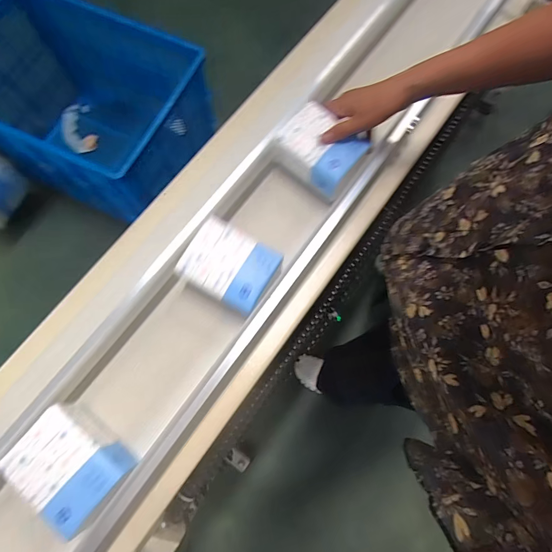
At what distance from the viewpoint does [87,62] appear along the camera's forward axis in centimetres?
146.1

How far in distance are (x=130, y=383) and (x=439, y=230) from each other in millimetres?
432

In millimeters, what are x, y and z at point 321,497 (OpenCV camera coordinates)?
(159, 770, 1246)

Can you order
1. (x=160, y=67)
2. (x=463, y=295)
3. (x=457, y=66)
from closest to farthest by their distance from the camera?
(x=463, y=295), (x=457, y=66), (x=160, y=67)

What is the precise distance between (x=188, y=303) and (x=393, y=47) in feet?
2.101

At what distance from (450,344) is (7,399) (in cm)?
54.5

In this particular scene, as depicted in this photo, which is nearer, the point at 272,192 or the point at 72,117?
the point at 272,192

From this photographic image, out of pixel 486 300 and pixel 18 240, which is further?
pixel 18 240

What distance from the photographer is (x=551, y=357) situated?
189 mm

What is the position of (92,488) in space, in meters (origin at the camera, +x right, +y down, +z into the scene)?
(-0.202, 0.234, 0.395)

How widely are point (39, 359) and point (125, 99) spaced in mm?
1622

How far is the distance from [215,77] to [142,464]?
1.526 m

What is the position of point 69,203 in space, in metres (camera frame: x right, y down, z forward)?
(-0.908, -0.321, 1.575)

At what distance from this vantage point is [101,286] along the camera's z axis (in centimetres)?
52.0

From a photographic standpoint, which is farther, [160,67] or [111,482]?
[160,67]

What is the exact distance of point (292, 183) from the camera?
1.909 feet

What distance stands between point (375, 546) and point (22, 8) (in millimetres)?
2126

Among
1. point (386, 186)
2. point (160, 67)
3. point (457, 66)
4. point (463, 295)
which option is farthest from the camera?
point (160, 67)

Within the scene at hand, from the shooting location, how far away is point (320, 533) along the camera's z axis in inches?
47.98

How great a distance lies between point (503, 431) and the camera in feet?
0.658

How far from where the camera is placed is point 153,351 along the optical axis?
0.499 m

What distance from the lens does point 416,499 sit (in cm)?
121.5

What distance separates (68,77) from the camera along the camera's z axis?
1.517 metres
